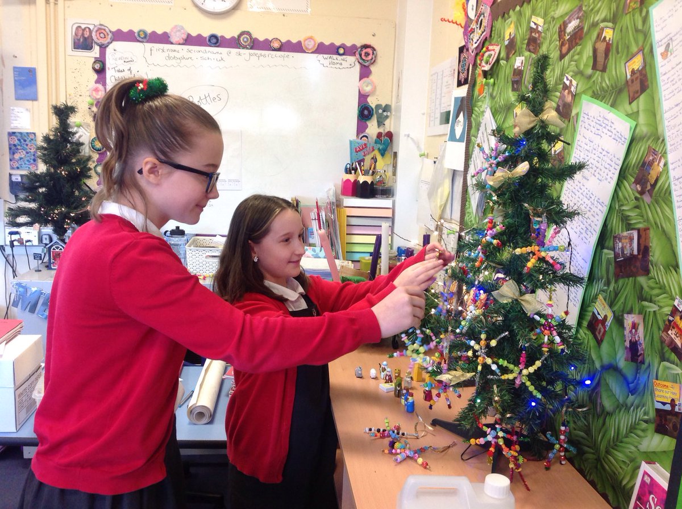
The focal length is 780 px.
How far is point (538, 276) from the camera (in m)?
1.247
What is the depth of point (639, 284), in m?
1.270
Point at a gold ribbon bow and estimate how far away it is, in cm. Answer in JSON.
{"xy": [532, 120], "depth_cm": 125.3}
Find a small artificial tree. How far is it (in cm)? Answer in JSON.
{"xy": [508, 297], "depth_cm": 125.8}
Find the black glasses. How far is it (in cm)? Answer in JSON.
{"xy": [193, 170], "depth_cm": 131.5}
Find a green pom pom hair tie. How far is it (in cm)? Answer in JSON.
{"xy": [148, 89], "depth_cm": 132.4}
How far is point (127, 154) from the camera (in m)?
1.306
